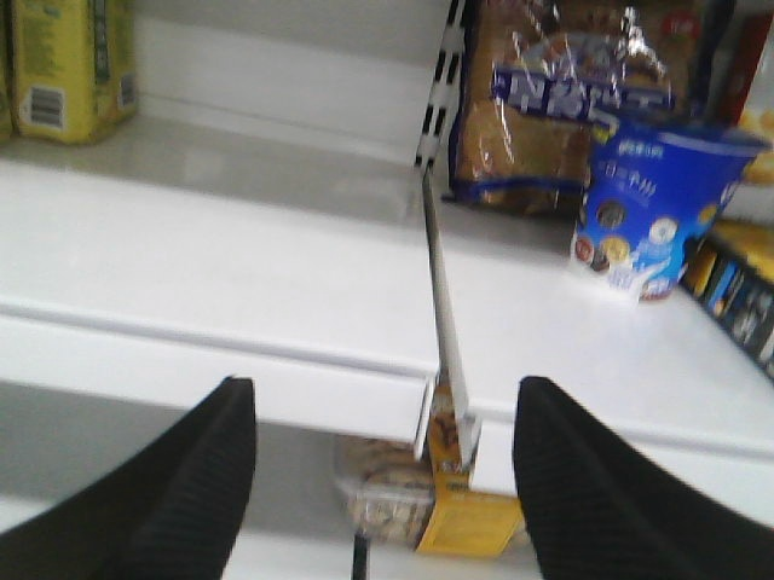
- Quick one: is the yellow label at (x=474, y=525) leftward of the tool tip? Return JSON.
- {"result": false}
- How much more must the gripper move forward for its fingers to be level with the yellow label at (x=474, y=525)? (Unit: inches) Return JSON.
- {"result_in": 10.9}
